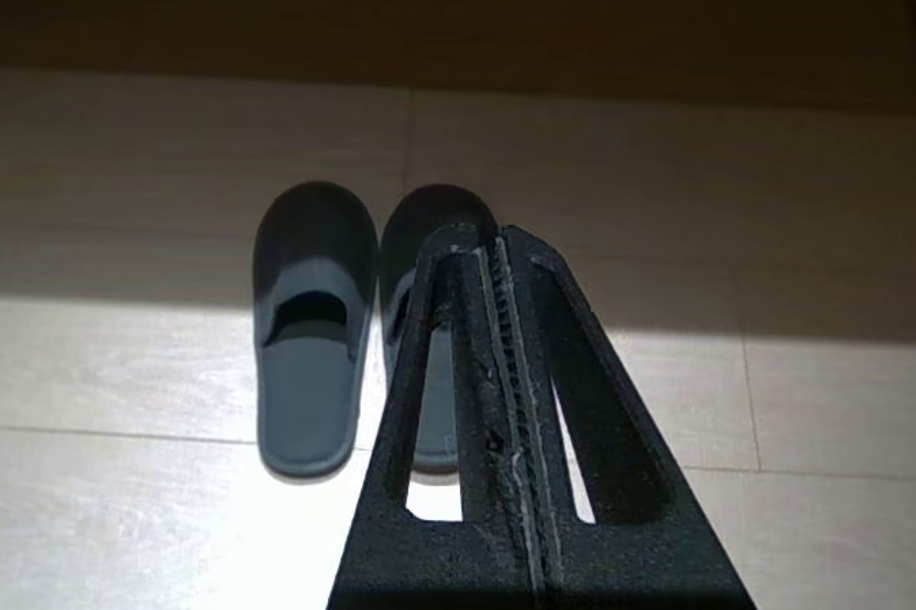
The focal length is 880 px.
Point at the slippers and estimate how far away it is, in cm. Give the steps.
Position in the image: (311, 334)
Edges: (254, 329), (368, 334)
Size in the image = sqrt((368 - 254)^2 + (334 - 329)^2) = 114 px
True size: about 9.8 cm
Depth = focal length * true size / size in the image = 880 * 9.8 / 114 = 75.6 cm
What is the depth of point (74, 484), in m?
0.709
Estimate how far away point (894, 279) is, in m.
0.812
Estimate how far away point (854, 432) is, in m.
0.741
